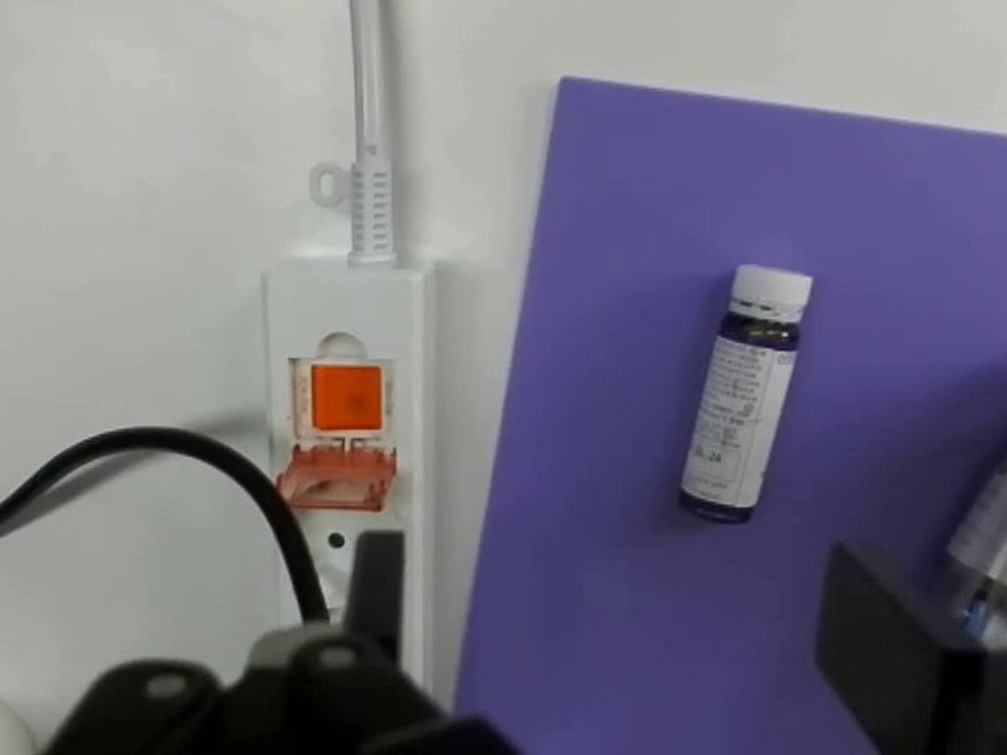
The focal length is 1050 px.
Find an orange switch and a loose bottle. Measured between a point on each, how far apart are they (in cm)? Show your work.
Orange switch: at (346, 395), depth: about 31.9 cm
Loose bottle: at (739, 412), depth: about 31.9 cm
Offset in the image plane: about 11.9 cm
Depth offset = 31.9 - 31.9 = 0.0 cm
Total distance = sqrt(offset in the image plane^2 + depth offset^2) = sqrt(11.9^2 + 0.0^2) = 11.9 cm
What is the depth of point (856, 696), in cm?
15.4
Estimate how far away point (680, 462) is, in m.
0.35
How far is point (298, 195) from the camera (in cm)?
34.0
